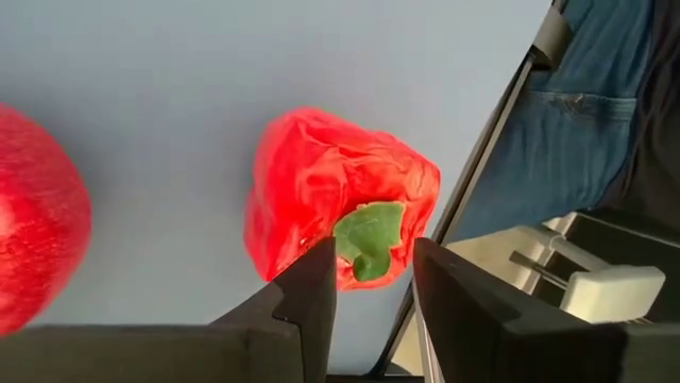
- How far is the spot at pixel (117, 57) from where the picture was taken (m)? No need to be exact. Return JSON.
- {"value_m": 0.13}
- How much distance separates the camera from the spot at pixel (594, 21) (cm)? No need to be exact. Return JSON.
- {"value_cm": 48}
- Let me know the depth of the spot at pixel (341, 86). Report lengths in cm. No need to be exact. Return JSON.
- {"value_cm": 17}
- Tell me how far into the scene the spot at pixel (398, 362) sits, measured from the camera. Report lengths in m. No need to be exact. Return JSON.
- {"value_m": 0.25}
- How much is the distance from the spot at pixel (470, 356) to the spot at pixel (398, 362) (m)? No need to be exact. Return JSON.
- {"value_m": 0.20}
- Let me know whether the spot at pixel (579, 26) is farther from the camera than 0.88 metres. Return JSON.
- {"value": false}
